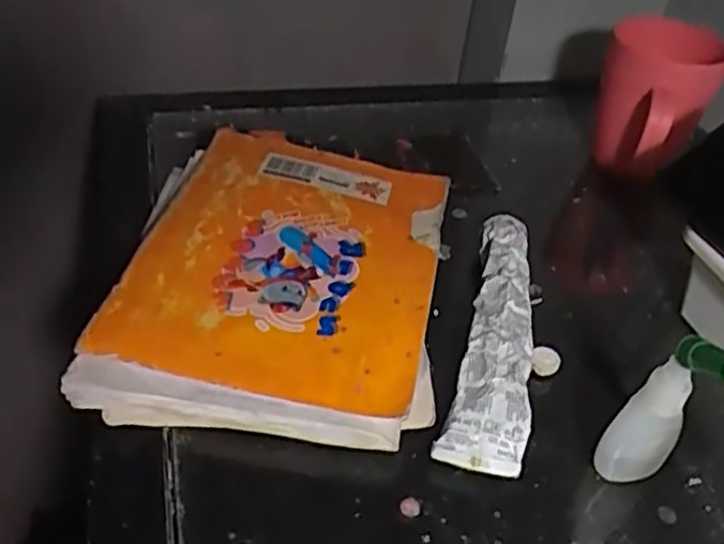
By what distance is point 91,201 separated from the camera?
510 mm

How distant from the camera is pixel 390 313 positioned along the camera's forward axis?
382mm

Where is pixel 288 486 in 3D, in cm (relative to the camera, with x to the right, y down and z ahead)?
(-3.3, 9.8, 33.0)

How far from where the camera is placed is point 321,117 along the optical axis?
0.579m

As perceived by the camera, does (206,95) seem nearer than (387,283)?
No

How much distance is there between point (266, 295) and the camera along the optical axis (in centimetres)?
38.1

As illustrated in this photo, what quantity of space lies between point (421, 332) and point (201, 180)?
0.166m

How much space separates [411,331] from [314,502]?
10.1 cm

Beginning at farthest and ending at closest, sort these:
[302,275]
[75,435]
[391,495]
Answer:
[75,435] → [302,275] → [391,495]

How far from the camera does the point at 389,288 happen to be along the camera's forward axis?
392 millimetres

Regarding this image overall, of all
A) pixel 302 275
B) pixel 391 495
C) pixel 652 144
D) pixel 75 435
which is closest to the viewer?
pixel 391 495

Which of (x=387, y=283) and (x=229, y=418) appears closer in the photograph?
(x=229, y=418)

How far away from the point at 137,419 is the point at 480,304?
0.185 metres

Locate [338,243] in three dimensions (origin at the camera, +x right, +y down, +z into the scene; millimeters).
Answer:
(-13, -16, 413)

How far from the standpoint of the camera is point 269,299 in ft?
1.247

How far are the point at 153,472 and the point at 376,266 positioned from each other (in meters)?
0.159

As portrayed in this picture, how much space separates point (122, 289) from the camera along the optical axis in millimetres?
370

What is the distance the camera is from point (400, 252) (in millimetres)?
416

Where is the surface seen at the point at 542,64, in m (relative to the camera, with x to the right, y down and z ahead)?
(0.164, -0.188, 0.657)

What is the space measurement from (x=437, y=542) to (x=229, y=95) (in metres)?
0.404

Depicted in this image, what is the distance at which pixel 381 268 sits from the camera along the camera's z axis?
40.3 centimetres

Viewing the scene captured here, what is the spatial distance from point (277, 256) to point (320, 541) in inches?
6.19

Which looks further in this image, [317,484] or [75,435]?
[75,435]
